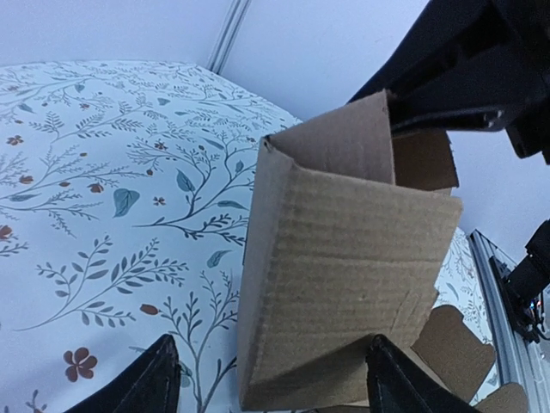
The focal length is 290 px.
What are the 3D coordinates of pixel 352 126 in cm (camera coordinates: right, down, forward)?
(2.8, -2.6, 9.7)

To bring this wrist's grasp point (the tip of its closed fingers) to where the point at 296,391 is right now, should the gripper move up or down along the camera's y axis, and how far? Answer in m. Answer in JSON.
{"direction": "down", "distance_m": 0.018}

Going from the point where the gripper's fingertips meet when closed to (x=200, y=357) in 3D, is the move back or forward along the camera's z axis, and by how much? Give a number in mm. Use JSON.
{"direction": "forward", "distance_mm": 36}

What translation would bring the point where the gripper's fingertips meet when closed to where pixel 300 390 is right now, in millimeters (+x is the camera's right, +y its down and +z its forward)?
(10, 18, 2)

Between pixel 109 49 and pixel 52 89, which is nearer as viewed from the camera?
pixel 52 89

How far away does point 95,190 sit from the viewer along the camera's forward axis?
18.6cm

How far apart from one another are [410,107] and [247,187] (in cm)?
19.6

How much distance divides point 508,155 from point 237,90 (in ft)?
1.92

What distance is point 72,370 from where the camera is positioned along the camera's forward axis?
0.303 feet

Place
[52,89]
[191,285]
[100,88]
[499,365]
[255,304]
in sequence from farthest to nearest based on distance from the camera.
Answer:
[100,88] > [52,89] > [499,365] > [191,285] > [255,304]

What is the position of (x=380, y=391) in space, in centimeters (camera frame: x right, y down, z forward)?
(3.5, 6.2, 7.8)

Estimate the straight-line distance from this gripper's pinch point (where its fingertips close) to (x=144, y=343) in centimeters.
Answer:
7.0

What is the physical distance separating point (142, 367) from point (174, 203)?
6.16 inches

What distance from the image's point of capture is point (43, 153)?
186 millimetres

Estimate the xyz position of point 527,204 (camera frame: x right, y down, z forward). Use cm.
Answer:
(55.3, 0.5, 47.1)

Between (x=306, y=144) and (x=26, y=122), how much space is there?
0.27 metres

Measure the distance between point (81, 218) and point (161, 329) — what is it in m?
0.09

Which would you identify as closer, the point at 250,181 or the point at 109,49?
the point at 250,181

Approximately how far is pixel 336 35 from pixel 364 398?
24.59 inches

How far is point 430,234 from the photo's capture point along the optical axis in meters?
0.08

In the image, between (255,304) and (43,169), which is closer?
(255,304)

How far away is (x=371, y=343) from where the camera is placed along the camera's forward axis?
0.09 meters

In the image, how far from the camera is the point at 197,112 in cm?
38.2

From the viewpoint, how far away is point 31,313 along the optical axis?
0.10 metres

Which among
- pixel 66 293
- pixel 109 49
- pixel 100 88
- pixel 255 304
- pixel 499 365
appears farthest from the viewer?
pixel 109 49

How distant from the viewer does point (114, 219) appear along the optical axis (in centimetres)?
17.4

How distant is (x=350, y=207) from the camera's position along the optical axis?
7.6cm
